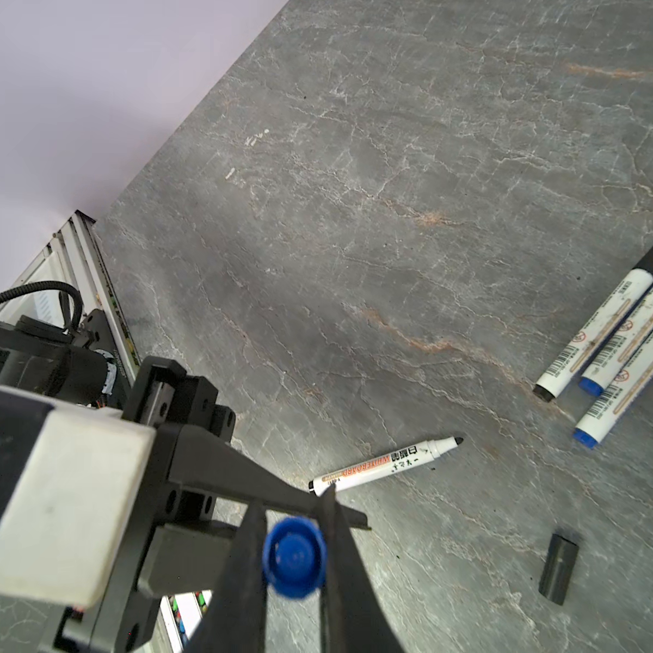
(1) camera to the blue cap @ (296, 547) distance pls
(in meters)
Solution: 0.072 meters.
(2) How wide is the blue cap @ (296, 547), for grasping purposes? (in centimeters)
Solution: 1.2 centimeters.
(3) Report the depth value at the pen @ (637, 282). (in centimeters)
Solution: 24.3 centimeters.
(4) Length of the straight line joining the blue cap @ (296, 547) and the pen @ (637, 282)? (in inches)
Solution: 11.6 inches.
